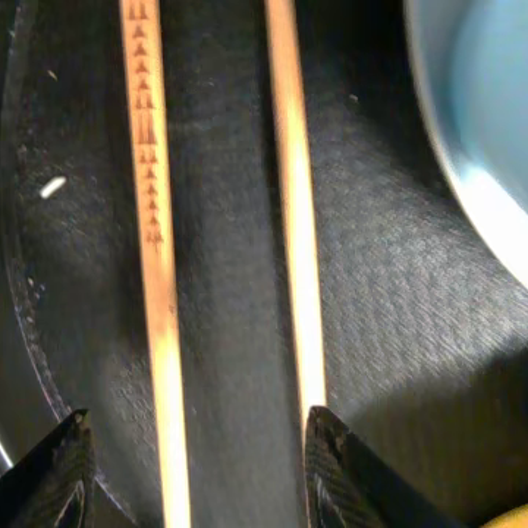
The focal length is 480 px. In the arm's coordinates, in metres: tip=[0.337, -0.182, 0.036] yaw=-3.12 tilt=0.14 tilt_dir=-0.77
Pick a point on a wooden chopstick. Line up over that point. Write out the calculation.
Wooden chopstick: pixel (162, 373)
Where the gripper would land: (215, 331)
Offset right in the image: about -0.013 m
Offset up in the image: about -0.008 m
Image right, in the arm's axes = (cos(yaw), sin(yaw)) = (cos(-3.12), sin(-3.12)) = (-1.000, -0.022)
Image up, in the arm's axes = (-sin(yaw), cos(yaw)) = (0.022, -1.000)
Move = offset right * image right + offset up * image up = -0.013 * (-1.000, -0.022) + (-0.008) * (0.022, -1.000) = (0.013, 0.008) m
Goal = tip + move = (0.337, -0.182) + (0.013, 0.008) = (0.350, -0.174) m
Distance to move = sqrt(0.013^2 + 0.008^2) = 0.015 m
Already lined up (within 0.02 m)? 0.015 < 0.02, so yes
